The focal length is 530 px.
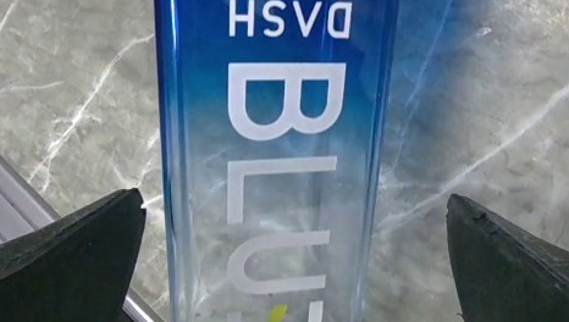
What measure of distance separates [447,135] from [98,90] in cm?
18.3

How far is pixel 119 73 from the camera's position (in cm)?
26.8

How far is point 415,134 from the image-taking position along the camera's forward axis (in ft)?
0.62

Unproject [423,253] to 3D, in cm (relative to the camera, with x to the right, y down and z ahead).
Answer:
(5.2, 3.4, 19.6)

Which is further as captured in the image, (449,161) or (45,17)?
(45,17)

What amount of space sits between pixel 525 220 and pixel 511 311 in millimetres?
84

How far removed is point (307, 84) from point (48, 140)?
0.23m

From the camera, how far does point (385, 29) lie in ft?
0.42

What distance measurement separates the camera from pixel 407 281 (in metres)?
0.20

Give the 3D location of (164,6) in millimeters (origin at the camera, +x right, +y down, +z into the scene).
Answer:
(-26, -34, 117)

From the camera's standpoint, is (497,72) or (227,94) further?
(497,72)

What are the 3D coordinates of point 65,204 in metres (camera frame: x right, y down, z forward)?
(-0.125, 0.025, 0.311)

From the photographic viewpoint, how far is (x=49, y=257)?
10.1 cm

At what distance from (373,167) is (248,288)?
4.9 cm

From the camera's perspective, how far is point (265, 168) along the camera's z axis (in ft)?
0.45

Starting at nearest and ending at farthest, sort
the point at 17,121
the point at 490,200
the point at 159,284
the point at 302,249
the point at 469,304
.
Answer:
1. the point at 469,304
2. the point at 302,249
3. the point at 490,200
4. the point at 159,284
5. the point at 17,121

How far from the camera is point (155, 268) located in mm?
278

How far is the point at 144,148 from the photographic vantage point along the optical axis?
0.27 metres

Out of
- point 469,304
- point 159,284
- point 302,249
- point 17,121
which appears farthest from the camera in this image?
point 17,121

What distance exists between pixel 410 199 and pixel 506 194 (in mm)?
34

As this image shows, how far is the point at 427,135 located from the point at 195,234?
0.299 feet

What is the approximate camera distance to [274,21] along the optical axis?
0.398 feet

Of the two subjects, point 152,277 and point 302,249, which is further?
point 152,277
